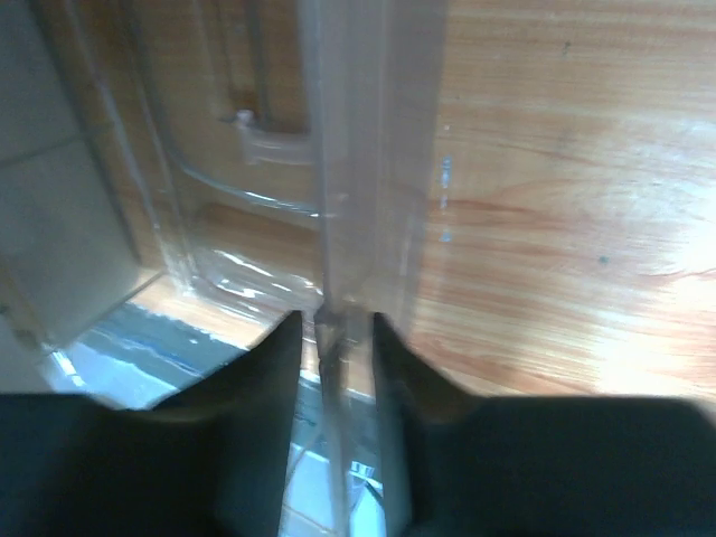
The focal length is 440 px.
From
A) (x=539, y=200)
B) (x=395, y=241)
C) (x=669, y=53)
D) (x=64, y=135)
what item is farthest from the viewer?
(x=64, y=135)

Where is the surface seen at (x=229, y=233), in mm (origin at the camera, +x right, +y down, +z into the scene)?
(-78, -20, 270)

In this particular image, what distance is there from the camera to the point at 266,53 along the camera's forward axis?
0.185 m

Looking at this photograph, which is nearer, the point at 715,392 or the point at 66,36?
the point at 715,392

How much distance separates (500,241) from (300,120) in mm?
104

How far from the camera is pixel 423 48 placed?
0.152 metres

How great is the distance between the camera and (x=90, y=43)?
0.744 ft

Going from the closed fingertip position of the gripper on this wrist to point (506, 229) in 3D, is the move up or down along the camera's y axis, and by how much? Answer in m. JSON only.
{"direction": "up", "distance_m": 0.035}

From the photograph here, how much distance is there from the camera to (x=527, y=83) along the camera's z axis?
14.7 centimetres

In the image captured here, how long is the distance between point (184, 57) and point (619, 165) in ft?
0.633

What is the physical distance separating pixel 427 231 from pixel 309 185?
6.4 centimetres

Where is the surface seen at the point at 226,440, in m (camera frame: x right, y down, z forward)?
(-0.017, 0.023, 0.057)

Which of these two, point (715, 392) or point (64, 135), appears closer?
point (715, 392)

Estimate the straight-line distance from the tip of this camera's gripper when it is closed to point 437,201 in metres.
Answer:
0.076

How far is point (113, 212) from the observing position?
29.8 centimetres

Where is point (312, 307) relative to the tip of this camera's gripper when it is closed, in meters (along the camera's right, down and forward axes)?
(-0.020, 0.007, 0.127)

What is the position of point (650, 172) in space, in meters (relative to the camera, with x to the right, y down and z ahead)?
(0.100, -0.031, 0.146)

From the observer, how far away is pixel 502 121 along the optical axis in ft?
0.518

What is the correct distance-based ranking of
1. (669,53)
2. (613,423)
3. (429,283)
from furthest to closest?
(429,283) > (669,53) > (613,423)

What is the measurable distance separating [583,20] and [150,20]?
0.184 meters

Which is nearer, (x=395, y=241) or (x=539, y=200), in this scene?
(x=539, y=200)

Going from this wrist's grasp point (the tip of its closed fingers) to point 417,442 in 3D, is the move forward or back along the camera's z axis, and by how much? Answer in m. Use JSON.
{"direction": "back", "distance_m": 0.103}

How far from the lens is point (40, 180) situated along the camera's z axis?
255mm

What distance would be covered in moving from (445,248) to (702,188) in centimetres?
9.6

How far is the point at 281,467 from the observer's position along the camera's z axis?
0.100 metres

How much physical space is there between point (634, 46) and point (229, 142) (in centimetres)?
17.8

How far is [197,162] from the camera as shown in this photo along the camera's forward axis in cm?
24.5
